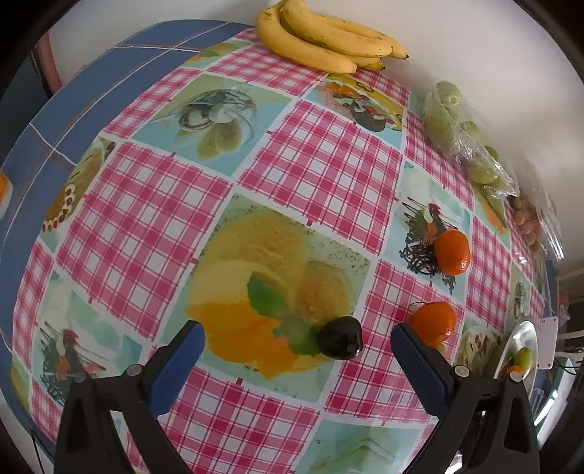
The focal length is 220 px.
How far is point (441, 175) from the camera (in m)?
0.21
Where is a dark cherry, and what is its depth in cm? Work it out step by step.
Position in the image: (339, 340)
Edges: (316, 341), (362, 336)
Size in pixels = sqrt((362 - 316)**2 + (341 - 336)**2) = 46 px
Actual size ~ 2.8 cm
Distance = focal length * actual size / size in pixels = 220 * 2.8 / 46 = 13.4 cm
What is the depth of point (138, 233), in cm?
12.9
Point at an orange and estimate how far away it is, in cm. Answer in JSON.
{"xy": [451, 245], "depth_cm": 15.6}
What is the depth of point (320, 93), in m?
0.20
